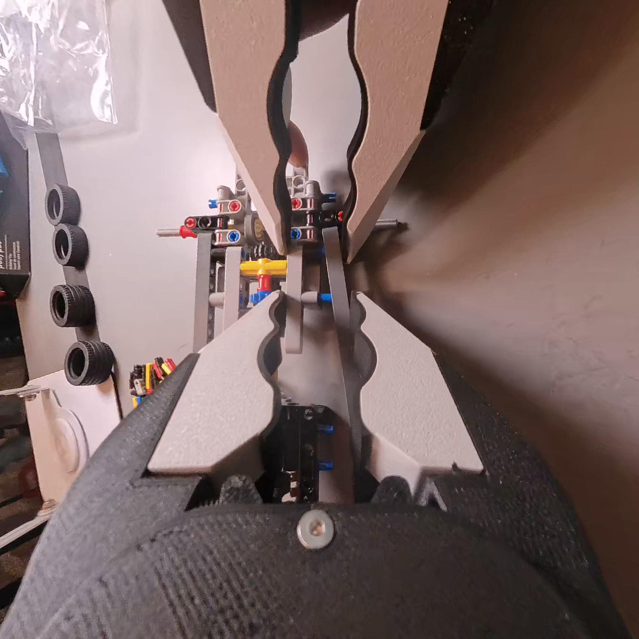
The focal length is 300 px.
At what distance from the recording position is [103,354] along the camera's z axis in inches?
11.46

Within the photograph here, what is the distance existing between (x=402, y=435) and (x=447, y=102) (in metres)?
0.157

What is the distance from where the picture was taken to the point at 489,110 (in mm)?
138

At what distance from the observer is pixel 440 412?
7.6 cm

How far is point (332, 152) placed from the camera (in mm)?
176

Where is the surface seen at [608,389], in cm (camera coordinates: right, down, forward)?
(11.8, 2.9, 12.3)

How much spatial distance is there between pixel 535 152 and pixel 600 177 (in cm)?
2.6

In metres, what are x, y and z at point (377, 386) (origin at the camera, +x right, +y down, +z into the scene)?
(0.016, 0.019, 0.083)

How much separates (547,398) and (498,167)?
0.106m

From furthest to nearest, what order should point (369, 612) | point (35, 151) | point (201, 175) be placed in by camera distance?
point (35, 151) > point (201, 175) > point (369, 612)

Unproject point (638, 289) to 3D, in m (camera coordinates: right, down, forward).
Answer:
(0.123, -0.011, 0.117)

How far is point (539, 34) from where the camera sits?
0.420 ft

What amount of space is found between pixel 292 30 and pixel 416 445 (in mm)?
120

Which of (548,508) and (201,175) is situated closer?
(548,508)

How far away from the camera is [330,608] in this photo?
4.1 cm

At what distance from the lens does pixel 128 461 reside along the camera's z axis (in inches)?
2.49

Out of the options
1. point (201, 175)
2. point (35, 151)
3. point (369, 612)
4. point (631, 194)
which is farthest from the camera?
point (35, 151)

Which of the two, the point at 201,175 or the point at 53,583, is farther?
the point at 201,175

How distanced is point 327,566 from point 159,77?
330mm

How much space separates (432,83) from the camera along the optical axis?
0.095 metres

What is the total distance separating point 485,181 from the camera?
140mm

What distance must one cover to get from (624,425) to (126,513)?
0.171m

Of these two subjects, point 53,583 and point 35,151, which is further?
point 35,151
